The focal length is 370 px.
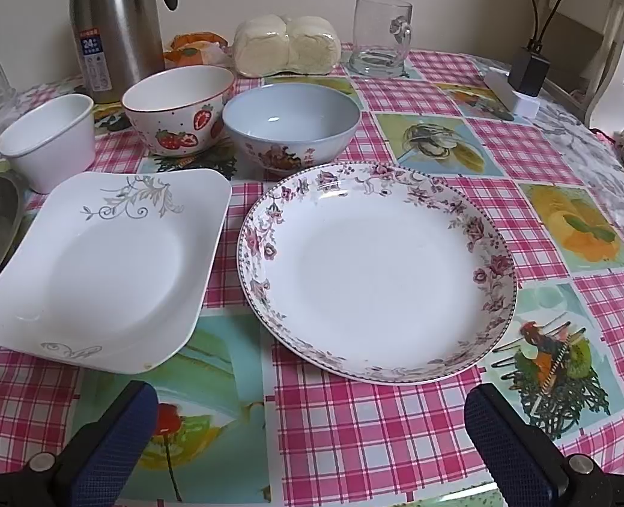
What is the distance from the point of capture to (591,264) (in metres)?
0.264

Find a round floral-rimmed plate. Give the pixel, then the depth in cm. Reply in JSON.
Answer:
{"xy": [380, 267], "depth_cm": 24.4}

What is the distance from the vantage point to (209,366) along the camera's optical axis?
198 mm

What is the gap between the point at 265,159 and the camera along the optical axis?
0.893 feet

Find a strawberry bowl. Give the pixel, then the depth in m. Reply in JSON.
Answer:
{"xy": [182, 117], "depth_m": 0.287}

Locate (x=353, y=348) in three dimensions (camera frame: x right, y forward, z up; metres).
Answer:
(0.024, 0.203, -0.053)

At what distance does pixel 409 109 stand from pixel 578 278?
272mm

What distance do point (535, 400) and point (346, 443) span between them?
0.400 ft

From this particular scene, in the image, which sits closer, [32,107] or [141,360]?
[141,360]

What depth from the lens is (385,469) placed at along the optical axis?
0.159 metres

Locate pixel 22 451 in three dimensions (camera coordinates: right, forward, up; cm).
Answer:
(-16.9, 14.1, -11.2)

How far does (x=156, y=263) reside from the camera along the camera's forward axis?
240 mm

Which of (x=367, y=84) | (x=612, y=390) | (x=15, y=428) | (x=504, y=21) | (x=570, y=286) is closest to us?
(x=15, y=428)

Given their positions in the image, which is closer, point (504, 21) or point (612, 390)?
point (612, 390)

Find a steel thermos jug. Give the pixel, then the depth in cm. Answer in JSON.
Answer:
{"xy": [116, 9], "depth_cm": 35.0}

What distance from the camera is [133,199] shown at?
273 millimetres

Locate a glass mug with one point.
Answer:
[380, 36]

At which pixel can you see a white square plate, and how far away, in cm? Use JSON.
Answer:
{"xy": [110, 267], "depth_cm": 23.5}

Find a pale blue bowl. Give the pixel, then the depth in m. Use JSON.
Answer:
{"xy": [293, 129], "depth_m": 0.331}

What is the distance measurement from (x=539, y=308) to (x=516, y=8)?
71.5 centimetres

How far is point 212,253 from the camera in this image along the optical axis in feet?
0.722

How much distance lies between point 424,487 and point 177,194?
0.256 meters

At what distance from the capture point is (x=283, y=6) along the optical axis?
0.552m
